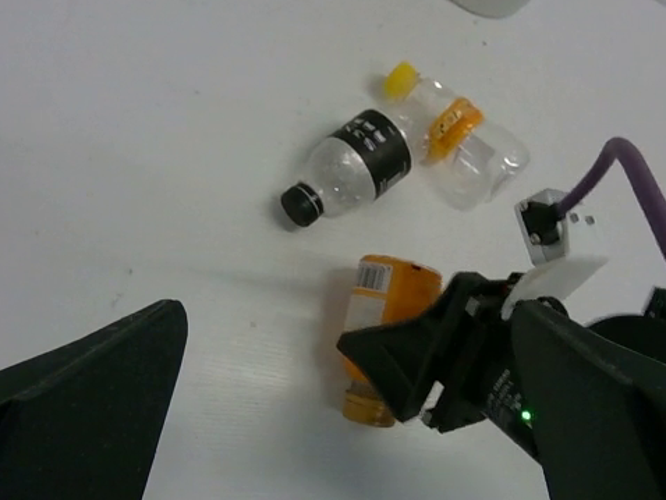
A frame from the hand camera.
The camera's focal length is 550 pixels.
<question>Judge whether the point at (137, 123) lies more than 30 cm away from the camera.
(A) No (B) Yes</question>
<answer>(B) Yes</answer>
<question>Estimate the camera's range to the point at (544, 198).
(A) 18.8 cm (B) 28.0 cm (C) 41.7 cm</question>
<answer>(B) 28.0 cm</answer>
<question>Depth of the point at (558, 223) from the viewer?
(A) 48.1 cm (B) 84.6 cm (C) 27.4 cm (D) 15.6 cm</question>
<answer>(C) 27.4 cm</answer>
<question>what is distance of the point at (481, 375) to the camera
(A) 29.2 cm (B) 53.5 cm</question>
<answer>(A) 29.2 cm</answer>
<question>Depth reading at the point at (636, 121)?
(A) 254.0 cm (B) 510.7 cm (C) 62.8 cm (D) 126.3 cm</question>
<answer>(C) 62.8 cm</answer>
